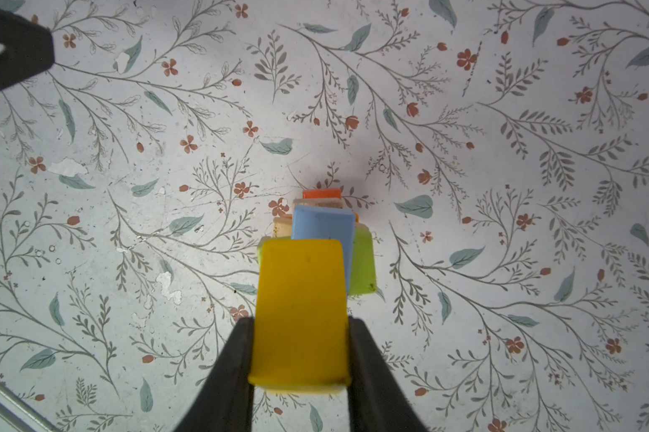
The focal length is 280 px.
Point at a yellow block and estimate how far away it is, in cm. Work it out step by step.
Location: (300, 355)
Edge pixels: (255, 315), (347, 316)
Apparent size = √((347 − 255)² + (316 − 315)²) = 92 px
True size ≈ 3.0 cm
Distance = focal length × true size ÷ apparent size = 280 × 3.0 ÷ 92 = 9.1 cm
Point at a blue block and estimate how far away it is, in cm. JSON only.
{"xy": [319, 222], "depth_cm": 12.8}
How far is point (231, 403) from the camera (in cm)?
6.3
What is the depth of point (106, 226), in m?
0.247
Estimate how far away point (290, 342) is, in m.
0.086
